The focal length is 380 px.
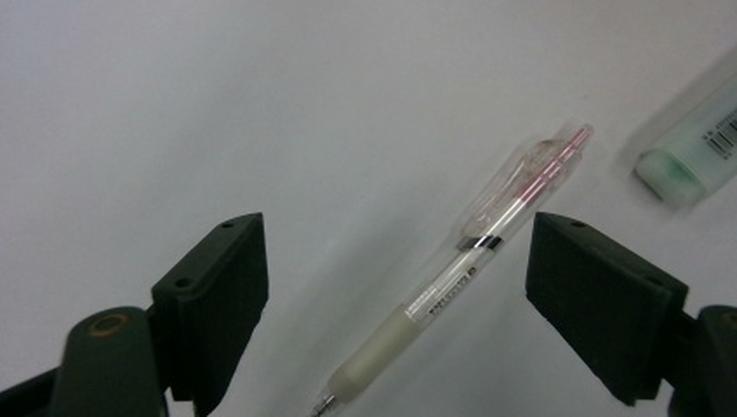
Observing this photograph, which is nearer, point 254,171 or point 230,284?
point 230,284

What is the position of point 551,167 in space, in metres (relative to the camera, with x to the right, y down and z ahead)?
(0.071, -0.016, 0.145)

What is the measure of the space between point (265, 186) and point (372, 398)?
0.092 m

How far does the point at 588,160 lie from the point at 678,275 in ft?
0.174

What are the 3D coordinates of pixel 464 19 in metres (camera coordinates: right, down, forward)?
(0.040, -0.077, 0.154)

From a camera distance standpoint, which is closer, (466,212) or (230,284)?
(230,284)

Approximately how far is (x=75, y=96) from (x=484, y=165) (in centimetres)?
17.6

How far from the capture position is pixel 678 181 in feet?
0.422

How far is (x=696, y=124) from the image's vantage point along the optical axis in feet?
0.423

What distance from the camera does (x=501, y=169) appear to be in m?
0.147

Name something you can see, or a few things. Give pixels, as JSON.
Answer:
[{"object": "clear pen", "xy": [470, 261]}]

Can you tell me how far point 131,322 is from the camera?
2.47 inches

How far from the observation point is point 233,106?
0.157m

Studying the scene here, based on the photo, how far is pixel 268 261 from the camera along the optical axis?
0.149 meters

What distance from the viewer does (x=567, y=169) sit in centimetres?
14.5

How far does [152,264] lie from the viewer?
152 mm

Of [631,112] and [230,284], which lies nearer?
[230,284]

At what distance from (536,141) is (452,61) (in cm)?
4.6
